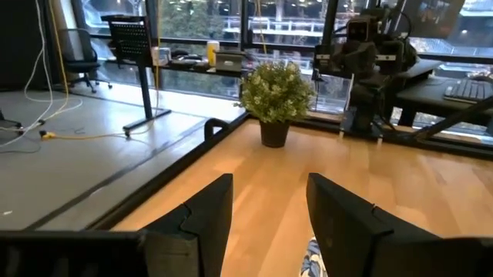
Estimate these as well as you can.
Give your best guess for how wide the plant at (278, 92) is. 17.3 cm.
Compute the depth of the plant at (278, 92) in camera coordinates. 58.0 cm.
